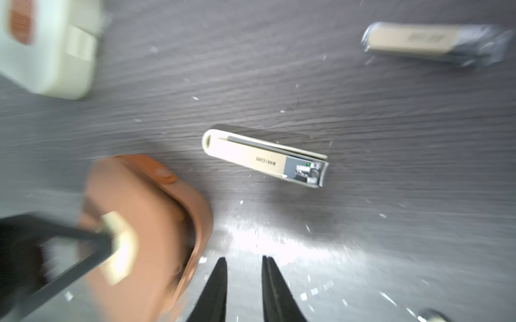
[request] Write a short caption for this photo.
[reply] A robot gripper's view of small clippers and other items on a dark tabletop.
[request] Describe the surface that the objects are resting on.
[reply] They are on a dark grey-brown surface with a streaky, wood-like grain and some shiny light reflections.
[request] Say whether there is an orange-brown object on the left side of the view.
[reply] Yes, there is.
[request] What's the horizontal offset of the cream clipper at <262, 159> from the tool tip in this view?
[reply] Right: 6 mm
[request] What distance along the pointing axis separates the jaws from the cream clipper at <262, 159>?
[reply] 45 mm
